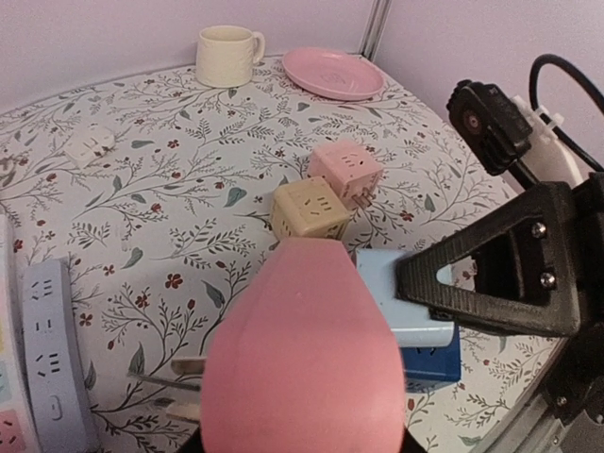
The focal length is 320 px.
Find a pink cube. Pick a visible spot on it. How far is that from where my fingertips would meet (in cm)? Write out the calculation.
Where the fingertips would meet: at (300, 384), depth ≈ 9.4 cm
Pink cube: at (346, 165), depth ≈ 33.0 cm
Forward = object depth − fingertip depth = 33.0 − 9.4 = 23.6 cm
Right of the fingertips ≈ 4.9 cm
Down from the fingertips ≈ -11.1 cm
Distance = √(forward² + right² + down²) = √(23.6² + 4.9² + (-11.1)²) = 26.5 cm
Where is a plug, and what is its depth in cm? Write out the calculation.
Position in the image: (307, 209)
Opposite edges: (272, 208), (344, 208)
Span in the image = 344 − 272 = 72 px
Real span ≈ 6.9 cm
Distance from the camera = focal length × real span ÷ span in the image = 320 × 6.9 ÷ 72 = 30.7 cm
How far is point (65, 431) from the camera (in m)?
0.16
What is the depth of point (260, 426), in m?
0.04
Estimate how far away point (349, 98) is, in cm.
52.3
